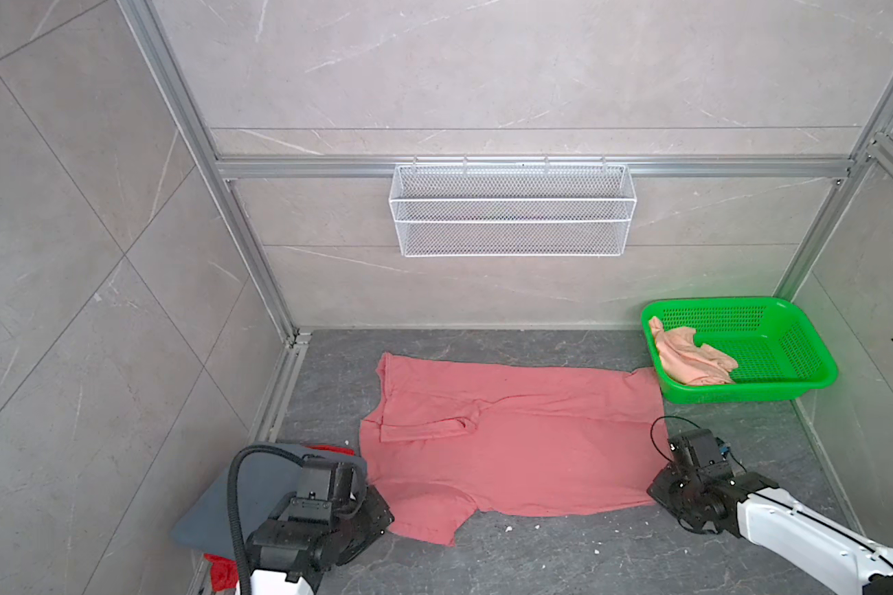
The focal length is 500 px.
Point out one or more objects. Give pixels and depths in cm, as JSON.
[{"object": "green plastic laundry basket", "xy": [703, 351], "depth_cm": 113.3}]
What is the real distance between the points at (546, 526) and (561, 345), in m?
0.452
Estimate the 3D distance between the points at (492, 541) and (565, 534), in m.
0.133
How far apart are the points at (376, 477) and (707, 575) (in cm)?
62.0
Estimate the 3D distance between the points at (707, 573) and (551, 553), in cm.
26.8
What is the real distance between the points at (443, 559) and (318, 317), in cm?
69.7
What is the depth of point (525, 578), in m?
0.856
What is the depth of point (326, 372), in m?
1.154
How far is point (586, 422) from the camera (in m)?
1.063
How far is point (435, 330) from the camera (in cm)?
123.0
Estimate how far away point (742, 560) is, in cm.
87.5
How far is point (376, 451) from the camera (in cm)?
99.5
